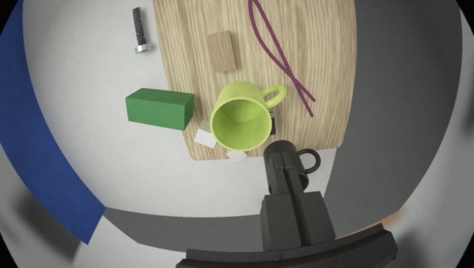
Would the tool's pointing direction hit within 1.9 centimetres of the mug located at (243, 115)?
No.
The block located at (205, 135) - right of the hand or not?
No.
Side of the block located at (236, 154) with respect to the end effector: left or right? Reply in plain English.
Confirmed: left.
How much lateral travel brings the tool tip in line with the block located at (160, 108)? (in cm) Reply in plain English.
Roughly 15.7 centimetres to the left.
